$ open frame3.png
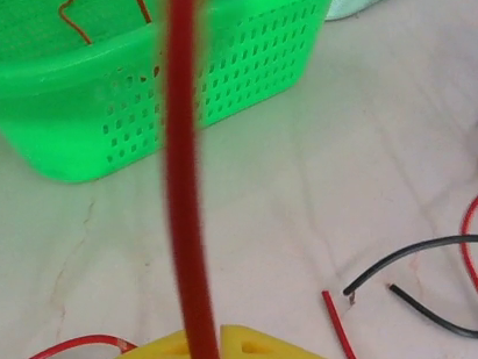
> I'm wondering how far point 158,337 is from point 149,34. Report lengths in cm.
12.5 centimetres
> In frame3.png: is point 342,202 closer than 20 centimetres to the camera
no
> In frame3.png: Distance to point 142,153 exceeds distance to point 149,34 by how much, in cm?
7.9 centimetres
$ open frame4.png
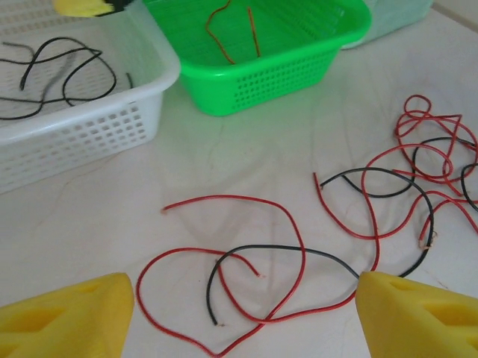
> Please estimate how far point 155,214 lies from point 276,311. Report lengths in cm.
14.8 centimetres
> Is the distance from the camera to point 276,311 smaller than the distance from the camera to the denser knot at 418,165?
yes
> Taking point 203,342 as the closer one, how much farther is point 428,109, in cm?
14.7 centimetres
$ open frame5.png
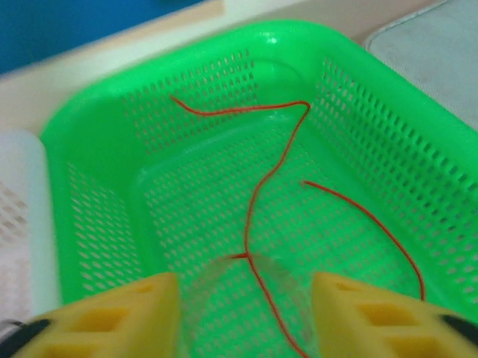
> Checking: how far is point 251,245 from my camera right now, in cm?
25.1 centimetres
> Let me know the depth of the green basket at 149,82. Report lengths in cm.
25.9 centimetres
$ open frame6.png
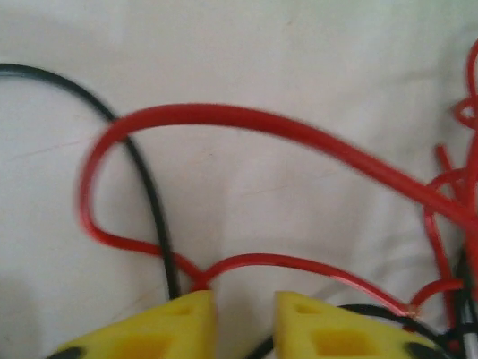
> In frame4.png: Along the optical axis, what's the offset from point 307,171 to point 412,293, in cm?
-26.4 centimetres
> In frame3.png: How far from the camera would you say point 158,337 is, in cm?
19.2 centimetres
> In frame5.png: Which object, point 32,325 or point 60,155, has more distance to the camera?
point 60,155
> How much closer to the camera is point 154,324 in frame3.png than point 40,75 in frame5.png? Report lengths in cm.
3.5 centimetres
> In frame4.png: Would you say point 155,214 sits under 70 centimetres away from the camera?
yes
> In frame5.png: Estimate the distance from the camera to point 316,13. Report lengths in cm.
31.3 centimetres
